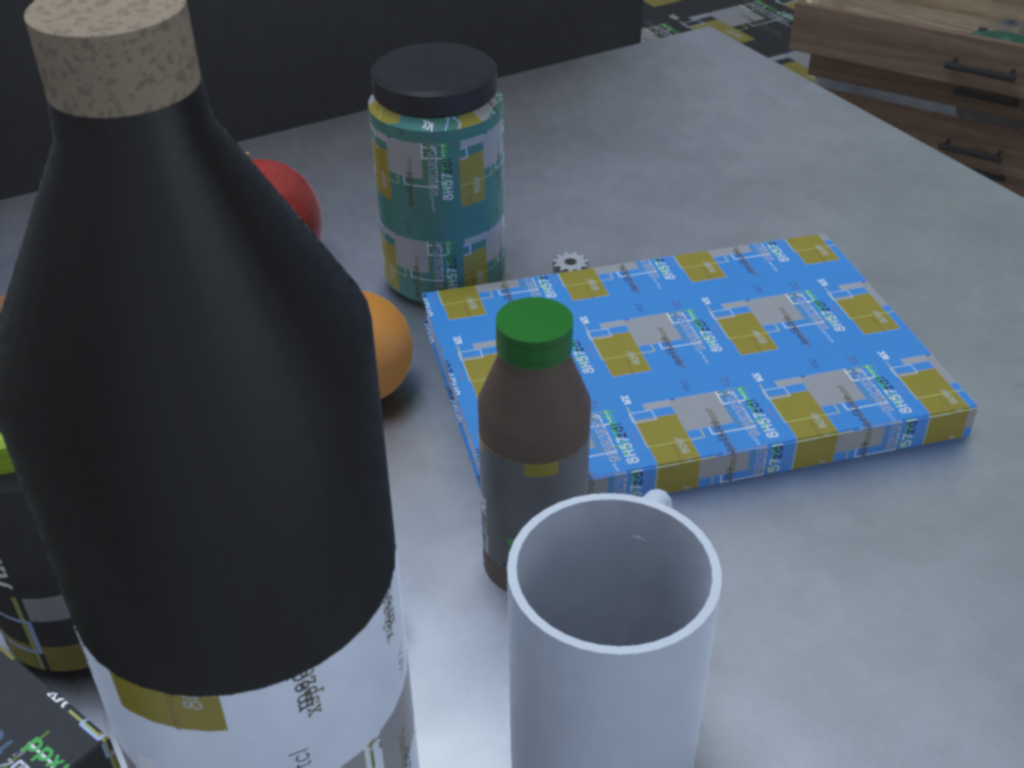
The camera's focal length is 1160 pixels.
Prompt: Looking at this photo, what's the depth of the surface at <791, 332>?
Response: 62.9 centimetres from the camera.

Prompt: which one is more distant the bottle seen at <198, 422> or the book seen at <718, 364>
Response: Probably the book.

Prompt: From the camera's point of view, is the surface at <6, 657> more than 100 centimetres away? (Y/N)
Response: N

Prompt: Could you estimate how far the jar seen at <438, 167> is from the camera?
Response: Looks like 62.2 centimetres.

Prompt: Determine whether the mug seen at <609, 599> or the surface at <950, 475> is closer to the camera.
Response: The mug seen at <609, 599> is nearer.

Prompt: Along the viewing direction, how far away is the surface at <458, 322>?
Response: The camera is 63.9 centimetres from the surface at <458, 322>.

